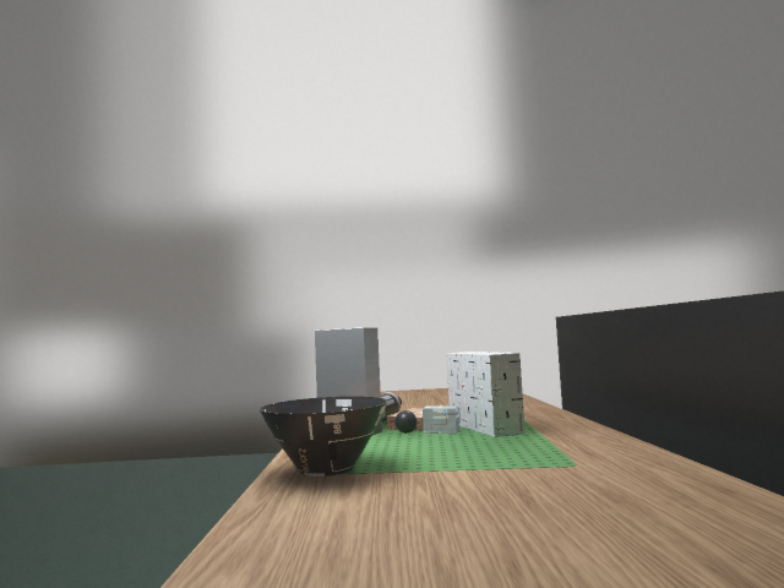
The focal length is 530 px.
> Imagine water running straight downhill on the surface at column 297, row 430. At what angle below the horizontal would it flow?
62°
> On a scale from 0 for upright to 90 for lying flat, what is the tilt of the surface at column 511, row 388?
0°
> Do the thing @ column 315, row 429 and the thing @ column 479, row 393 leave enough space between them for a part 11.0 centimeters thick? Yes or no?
yes
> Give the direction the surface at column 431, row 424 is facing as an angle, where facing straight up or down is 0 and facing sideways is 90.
90°
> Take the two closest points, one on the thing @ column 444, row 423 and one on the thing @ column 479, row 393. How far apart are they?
2.4 centimeters
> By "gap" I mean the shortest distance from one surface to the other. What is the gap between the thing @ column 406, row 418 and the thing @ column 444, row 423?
1.3 centimeters
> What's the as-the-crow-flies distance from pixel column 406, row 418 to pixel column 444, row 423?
7.1 centimeters
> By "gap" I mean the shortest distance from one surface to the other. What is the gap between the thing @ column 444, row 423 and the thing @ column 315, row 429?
19.9 centimeters
